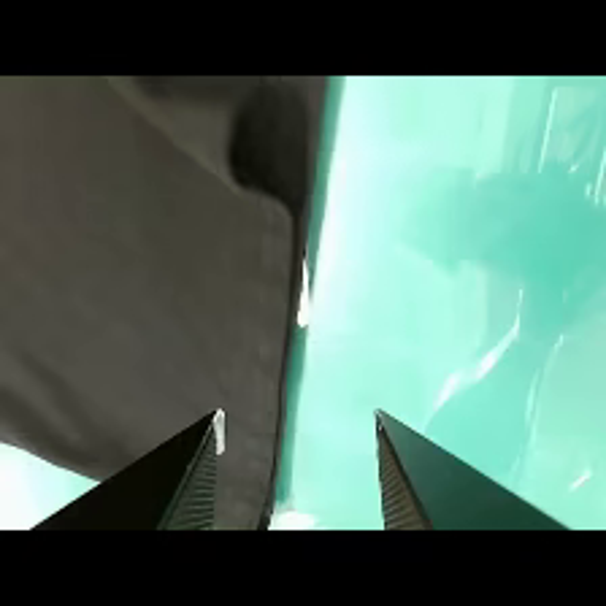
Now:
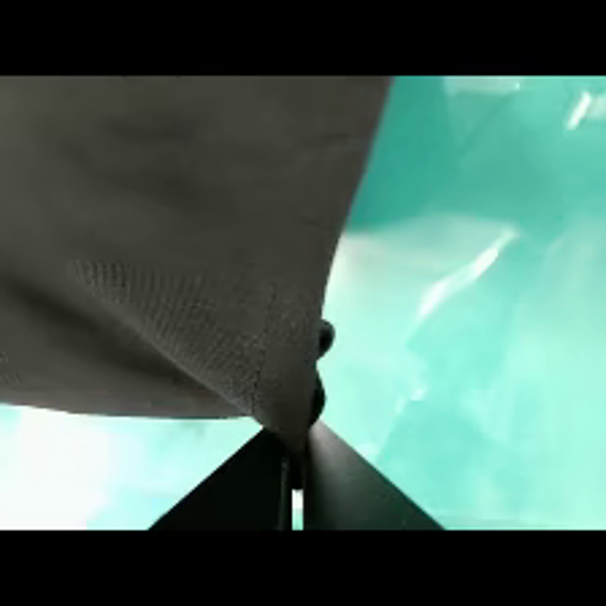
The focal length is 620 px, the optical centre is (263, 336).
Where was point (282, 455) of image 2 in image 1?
on the gripper
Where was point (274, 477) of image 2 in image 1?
on the gripper
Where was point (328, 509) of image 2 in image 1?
on the gripper
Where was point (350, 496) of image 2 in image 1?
on the gripper
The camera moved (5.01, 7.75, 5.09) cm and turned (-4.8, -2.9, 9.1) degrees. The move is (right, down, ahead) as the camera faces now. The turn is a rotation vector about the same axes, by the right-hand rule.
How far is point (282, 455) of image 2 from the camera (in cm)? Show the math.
In image 1: it moves with the camera, so can't triangulate
Depth ≈ 13.6 cm
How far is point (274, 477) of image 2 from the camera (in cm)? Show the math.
In image 1: it moves with the camera, so can't triangulate
Depth ≈ 12.3 cm
